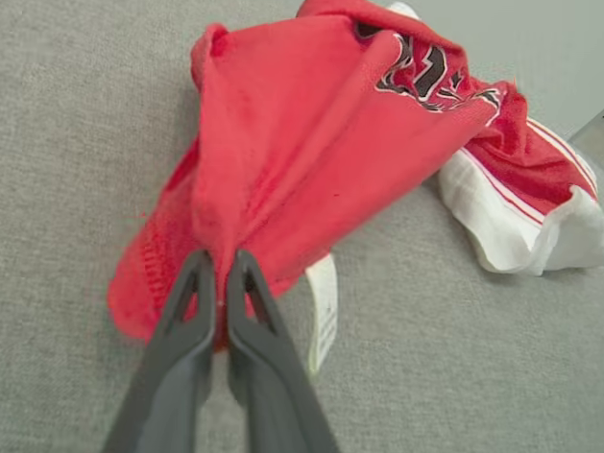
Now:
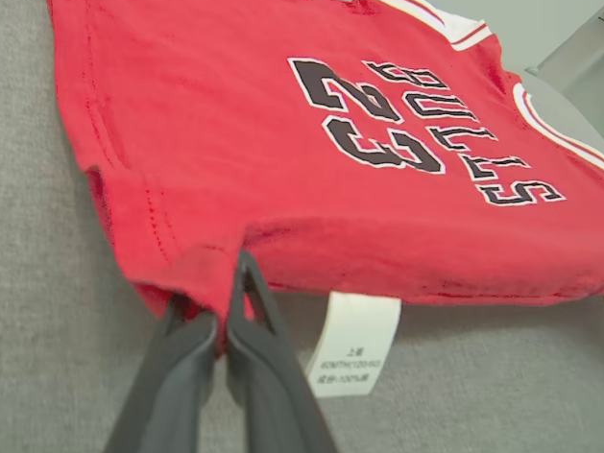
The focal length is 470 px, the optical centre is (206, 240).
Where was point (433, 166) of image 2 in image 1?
hidden
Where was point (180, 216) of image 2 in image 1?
[240, 81]
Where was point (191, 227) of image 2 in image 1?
[250, 87]
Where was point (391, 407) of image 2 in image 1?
[414, 306]
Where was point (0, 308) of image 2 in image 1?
[82, 137]
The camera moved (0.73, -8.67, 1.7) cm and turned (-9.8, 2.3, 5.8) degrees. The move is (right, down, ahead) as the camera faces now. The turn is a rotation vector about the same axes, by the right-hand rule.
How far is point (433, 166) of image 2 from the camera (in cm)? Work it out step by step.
Same point in image 1: hidden, so can't triangulate
Depth by eye: about 27.1 cm
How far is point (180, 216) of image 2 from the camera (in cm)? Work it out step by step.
Same point in image 1: (240, 81)
Lens distortion: small
Corrected for the turn = (240, 81) rotated by (9.8, -2.3, -5.8) degrees = (201, -17)
Disparity in y = -17 - 216 = -233 px
Pixels from centre = -17 - 240 = -257 px
Depth = (focal length * move down - pixels from centre * move ahead) / disparity = (470 * (-8.67) - (-257) * 1.7) / (-233) = (-4074.9 - (-436.9)) / (-233) = -3638 / (-233) = 15.6 cm
